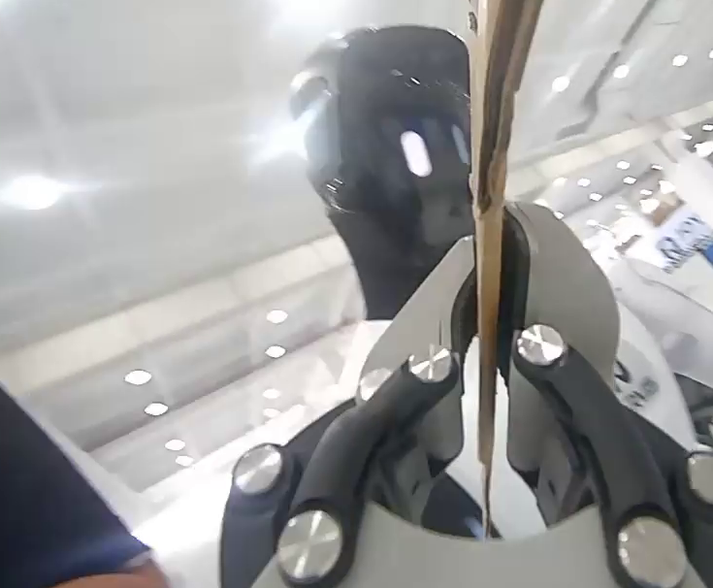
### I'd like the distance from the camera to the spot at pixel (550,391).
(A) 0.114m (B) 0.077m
B

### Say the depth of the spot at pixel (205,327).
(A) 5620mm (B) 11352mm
A

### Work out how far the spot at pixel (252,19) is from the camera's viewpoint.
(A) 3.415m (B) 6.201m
A

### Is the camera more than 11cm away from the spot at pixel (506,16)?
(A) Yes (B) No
B

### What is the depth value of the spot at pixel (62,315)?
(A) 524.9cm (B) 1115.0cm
A

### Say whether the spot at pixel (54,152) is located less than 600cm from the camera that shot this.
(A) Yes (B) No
A

